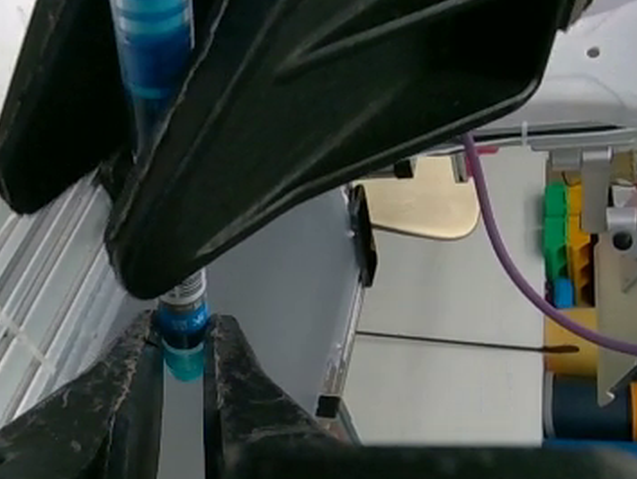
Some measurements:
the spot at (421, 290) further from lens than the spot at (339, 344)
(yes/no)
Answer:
Yes
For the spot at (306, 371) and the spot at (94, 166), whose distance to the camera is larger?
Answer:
The spot at (306, 371)
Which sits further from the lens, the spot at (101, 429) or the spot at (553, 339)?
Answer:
The spot at (553, 339)
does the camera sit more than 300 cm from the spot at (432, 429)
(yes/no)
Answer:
No
